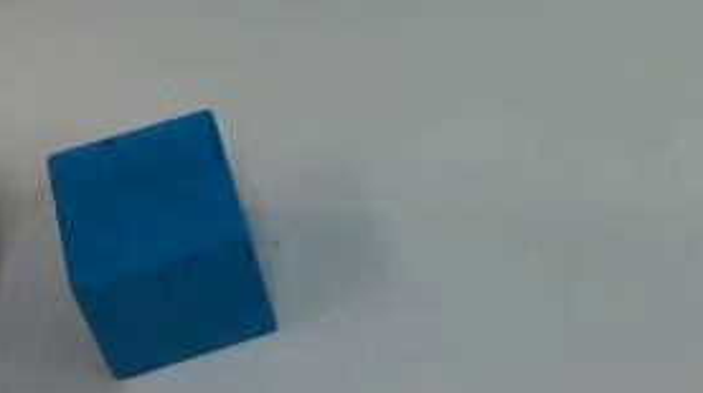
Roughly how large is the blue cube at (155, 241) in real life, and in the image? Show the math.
True size ~ 6.8 cm
Edge pixels: (122, 132), (190, 358)
Size in pixels = sqrt((190 - 122)**2 + (358 - 132)**2) = 236 px
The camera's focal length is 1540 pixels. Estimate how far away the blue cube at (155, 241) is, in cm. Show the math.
Depth = focal length * true size / size in pixels = 1540 * 6.8 / 236 = 44.4 cm
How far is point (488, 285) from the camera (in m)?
0.457
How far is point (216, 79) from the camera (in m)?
0.518
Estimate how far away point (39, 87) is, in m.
0.521
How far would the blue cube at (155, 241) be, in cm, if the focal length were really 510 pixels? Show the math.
Depth = focal length * true size / size in pixels = 510 * 6.8 / 236 = 14.7 cm
